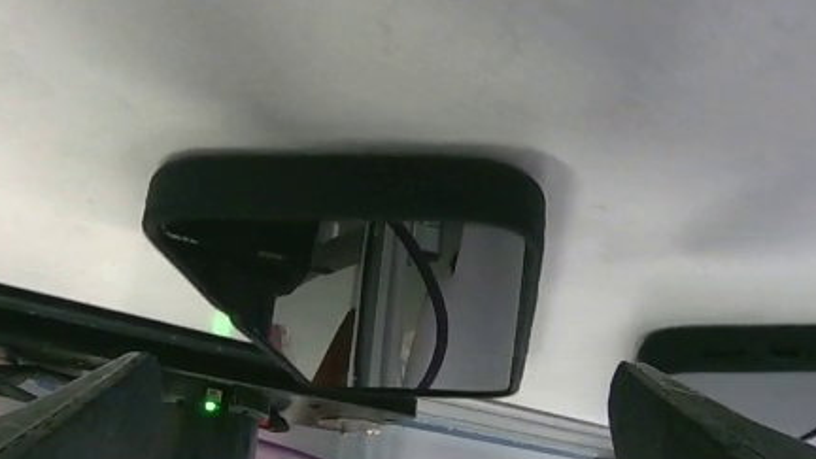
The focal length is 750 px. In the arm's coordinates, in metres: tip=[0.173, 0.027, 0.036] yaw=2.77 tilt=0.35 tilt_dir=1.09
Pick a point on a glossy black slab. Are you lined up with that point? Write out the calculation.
Glossy black slab: at (365, 184)
Spot straight below the gripper: (388, 282)
Offset right in the image ~ -0.005 m
Offset up in the image ~ 0.031 m
Image right, in the arm's axes = (cos(yaw), sin(yaw)) = (cos(2.77), sin(2.77)) = (-0.932, 0.363)
Image up, in the arm's axes = (-sin(yaw), cos(yaw)) = (-0.363, -0.932)
Move = offset right * image right + offset up * image up = -0.005 * (-0.932, 0.363) + 0.031 * (-0.363, -0.932) = (-0.007, -0.031) m
New position = tip + move = (0.173, 0.027) + (-0.007, -0.031) = (0.166, -0.004) m
Distance to move = sqrt((-0.007)**2 + (-0.031)**2) = 0.032 m
Lined up (within 0.02 m)? 0.032 >= 0.02, so no
